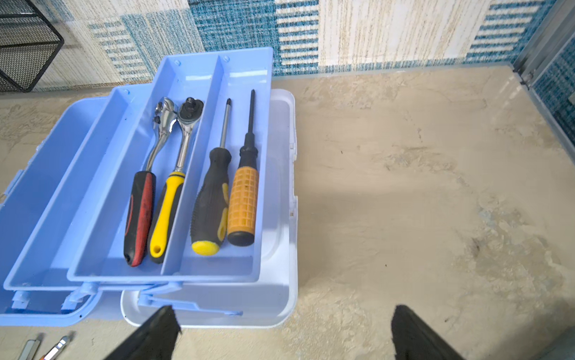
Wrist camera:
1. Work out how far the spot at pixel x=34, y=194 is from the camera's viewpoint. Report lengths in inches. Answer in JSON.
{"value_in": 11.2}
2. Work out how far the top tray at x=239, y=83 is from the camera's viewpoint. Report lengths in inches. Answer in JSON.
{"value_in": 10.4}
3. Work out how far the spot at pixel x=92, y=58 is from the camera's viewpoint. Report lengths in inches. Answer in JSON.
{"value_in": 18.6}
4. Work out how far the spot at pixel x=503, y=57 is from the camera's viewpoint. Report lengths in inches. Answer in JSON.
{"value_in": 16.8}
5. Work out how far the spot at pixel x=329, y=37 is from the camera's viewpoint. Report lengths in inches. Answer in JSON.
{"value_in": 16.6}
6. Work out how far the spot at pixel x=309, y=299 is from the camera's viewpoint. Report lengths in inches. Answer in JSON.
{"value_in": 9.7}
